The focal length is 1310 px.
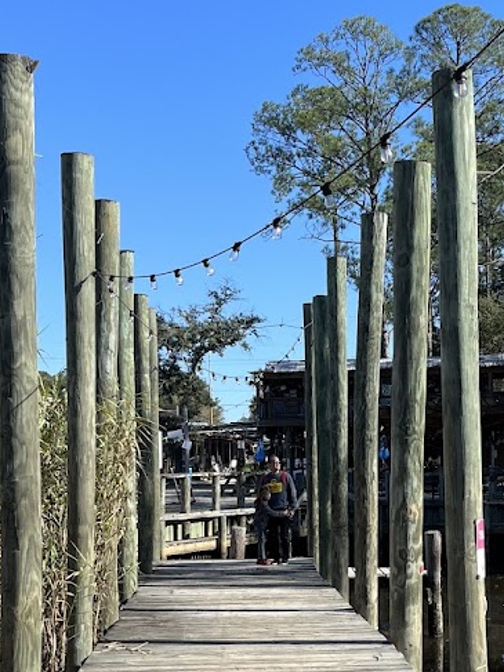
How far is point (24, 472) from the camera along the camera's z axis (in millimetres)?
6016

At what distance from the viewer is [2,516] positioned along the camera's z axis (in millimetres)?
6001

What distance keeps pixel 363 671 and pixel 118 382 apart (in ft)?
14.5

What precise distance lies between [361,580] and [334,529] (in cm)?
154

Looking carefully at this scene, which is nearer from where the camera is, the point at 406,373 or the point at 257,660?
the point at 257,660

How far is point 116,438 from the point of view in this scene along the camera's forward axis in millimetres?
10224

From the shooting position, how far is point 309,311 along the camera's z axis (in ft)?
55.6

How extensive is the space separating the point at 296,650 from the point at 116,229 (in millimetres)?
3825

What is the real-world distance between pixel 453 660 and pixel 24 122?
366cm

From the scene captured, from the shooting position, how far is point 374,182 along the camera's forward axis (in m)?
40.7

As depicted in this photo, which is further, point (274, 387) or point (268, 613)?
point (274, 387)

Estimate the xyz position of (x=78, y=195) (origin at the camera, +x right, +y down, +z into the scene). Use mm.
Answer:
(-1085, -863, 8522)

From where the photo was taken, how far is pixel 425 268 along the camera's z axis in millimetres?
9405

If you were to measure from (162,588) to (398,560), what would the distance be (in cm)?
407

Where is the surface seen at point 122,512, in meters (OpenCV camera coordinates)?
(-1.04, 1.41, 10.42)

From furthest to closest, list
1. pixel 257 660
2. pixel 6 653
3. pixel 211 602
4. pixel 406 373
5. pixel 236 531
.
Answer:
pixel 236 531
pixel 211 602
pixel 406 373
pixel 257 660
pixel 6 653

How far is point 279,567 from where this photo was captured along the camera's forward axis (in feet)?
50.0

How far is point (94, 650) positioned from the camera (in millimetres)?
8419

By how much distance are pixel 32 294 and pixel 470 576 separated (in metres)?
2.74

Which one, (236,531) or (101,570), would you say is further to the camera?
(236,531)

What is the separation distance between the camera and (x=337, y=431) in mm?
13752

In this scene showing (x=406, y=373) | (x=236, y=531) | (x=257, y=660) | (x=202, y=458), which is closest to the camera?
(x=257, y=660)

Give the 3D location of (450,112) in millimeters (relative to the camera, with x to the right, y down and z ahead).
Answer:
(1085, -1201, 7314)
